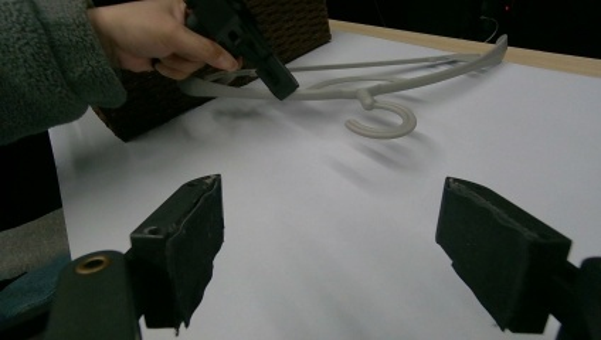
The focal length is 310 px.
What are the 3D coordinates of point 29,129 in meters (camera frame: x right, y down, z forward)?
(-0.259, -0.038, 0.293)

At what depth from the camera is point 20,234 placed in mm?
1157

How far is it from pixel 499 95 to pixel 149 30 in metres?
0.357

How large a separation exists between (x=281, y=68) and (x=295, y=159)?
9.1 cm

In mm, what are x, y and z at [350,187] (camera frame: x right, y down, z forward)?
(43, 15, 264)

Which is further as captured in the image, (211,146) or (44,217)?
(44,217)

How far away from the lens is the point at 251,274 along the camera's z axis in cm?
21.9

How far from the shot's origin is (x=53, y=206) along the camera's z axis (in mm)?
1206

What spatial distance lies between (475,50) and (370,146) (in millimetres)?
245

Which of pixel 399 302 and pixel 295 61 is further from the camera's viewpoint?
pixel 295 61

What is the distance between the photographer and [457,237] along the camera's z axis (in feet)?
0.286

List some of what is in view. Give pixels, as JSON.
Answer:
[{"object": "hanger", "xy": [383, 88]}]

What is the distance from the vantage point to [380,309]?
183 millimetres

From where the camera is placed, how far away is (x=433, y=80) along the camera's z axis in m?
0.334

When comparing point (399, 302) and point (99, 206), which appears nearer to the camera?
point (399, 302)

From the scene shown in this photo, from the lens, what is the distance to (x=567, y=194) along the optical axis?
21.6 cm

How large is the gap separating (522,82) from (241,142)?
12.42 inches

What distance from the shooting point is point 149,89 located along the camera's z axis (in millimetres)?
387
